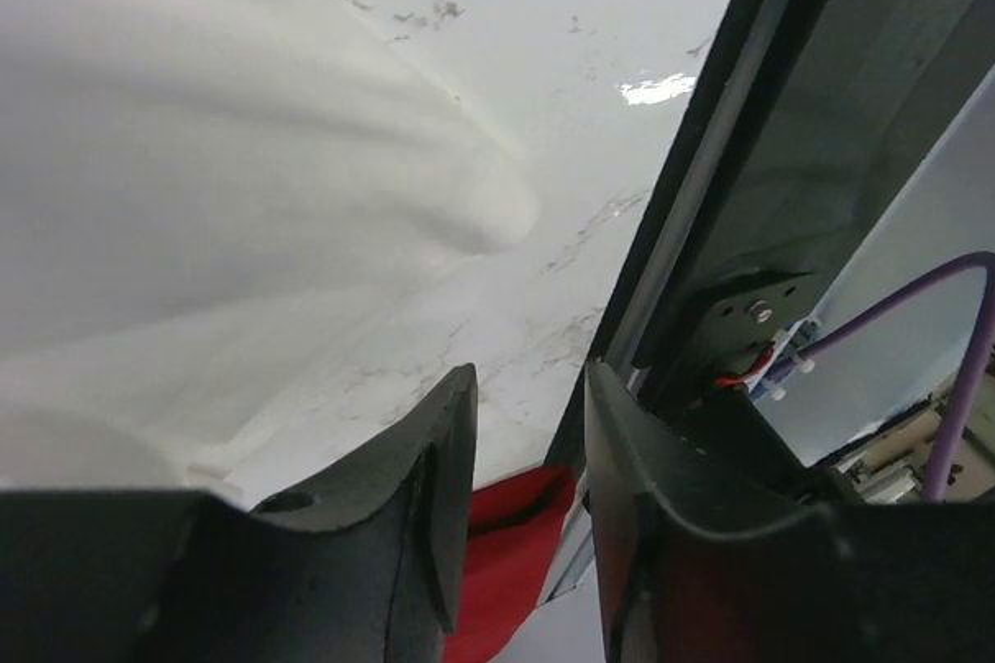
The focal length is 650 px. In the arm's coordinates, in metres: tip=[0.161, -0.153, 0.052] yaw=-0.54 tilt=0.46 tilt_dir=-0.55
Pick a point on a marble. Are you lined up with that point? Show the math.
Marble: pixel (563, 17)
Where the gripper would land: (448, 241)
Offset right in the picture ≈ 0.034 m
Offset up in the picture ≈ 0.056 m
Picture right, in the arm's axes = (cos(yaw), sin(yaw)) = (cos(-0.54), sin(-0.54)) = (0.858, -0.514)
Picture up, in the arm's axes = (-sin(yaw), cos(yaw)) = (0.514, 0.858)
Move = offset right · picture right + offset up · picture up = 0.034 · (0.858, -0.514) + 0.056 · (0.514, 0.858) = (0.058, 0.031) m
Target = tip + move = (0.161, -0.153) + (0.058, 0.031) = (0.219, -0.122) m
Length of the move = √(0.058² + 0.031²) = 0.066 m
Lined up (within 0.02 m)? 0.066 ≥ 0.02, so no
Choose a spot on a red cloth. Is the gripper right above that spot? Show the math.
Red cloth: pixel (519, 512)
Where the gripper would land: (448, 241)
Offset right in the picture ≈ 0.012 m
Offset up in the picture ≈ -0.191 m
Picture right, in the arm's axes = (cos(yaw), sin(yaw)) = (cos(-0.54), sin(-0.54)) = (0.858, -0.514)
Picture up, in the arm's axes = (-sin(yaw), cos(yaw)) = (0.514, 0.858)
Move = offset right · picture right + offset up · picture up = 0.012 · (0.858, -0.514) + (-0.191) · (0.514, 0.858) = (-0.088, -0.170) m
Target = tip + move = (0.161, -0.153) + (-0.088, -0.170) = (0.073, -0.323) m
Length of the move = √((-0.088)² + (-0.170)²) = 0.191 m
Lined up (within 0.02 m)? 0.191 ≥ 0.02, so no
